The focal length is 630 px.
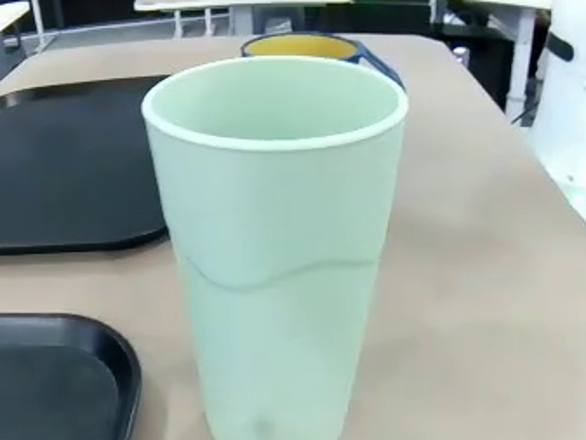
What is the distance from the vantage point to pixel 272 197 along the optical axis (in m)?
0.180

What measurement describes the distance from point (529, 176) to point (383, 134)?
14.58 inches

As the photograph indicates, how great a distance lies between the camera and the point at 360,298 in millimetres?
224

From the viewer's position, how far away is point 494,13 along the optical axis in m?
2.075

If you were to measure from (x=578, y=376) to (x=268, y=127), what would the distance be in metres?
0.211

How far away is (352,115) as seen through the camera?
23.8 cm

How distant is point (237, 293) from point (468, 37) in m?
2.567

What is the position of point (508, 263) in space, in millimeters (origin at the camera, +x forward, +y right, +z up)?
(399, 142, -25)

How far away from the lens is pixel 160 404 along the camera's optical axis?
291mm

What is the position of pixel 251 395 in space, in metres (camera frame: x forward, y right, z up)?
(0.234, -0.015, -0.067)

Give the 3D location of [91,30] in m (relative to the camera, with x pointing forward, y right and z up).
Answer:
(4.197, -1.388, 1.380)

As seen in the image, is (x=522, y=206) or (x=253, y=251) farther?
(x=522, y=206)

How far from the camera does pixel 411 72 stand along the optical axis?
0.733 m

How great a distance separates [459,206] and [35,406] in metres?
0.325

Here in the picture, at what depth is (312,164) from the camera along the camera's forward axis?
0.175m

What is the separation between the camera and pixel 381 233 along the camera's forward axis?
21.3 cm

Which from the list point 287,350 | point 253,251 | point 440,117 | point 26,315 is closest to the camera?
point 253,251

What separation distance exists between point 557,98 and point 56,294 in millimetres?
648

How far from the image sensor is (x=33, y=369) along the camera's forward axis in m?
0.305

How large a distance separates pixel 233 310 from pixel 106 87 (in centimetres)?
54.4

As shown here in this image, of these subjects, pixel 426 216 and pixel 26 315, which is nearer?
pixel 26 315

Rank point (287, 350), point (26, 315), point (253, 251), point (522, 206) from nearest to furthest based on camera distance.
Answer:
point (253, 251) → point (287, 350) → point (26, 315) → point (522, 206)

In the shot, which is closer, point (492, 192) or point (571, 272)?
point (571, 272)
